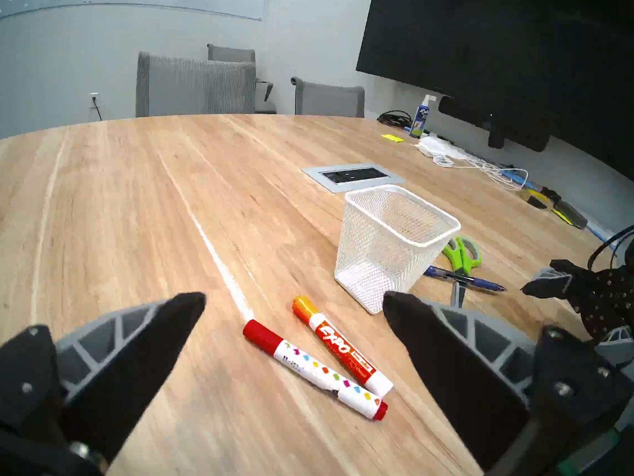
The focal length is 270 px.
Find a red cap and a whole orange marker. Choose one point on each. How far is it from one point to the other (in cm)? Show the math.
Red cap: at (257, 332), depth: about 23.5 cm
Whole orange marker: at (364, 371), depth: about 22.0 cm
Difference across the image: about 9.6 cm
Depth difference = 23.5 - 22.0 = 1.5 cm
Total distance = sqrt(difference across the image^2 + depth difference^2) = sqrt(9.6^2 + 1.5^2) = 9.7 cm
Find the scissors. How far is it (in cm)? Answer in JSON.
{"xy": [463, 255], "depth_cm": 40.6}
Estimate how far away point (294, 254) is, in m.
0.36
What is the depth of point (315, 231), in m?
0.41
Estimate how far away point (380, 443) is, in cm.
18.5
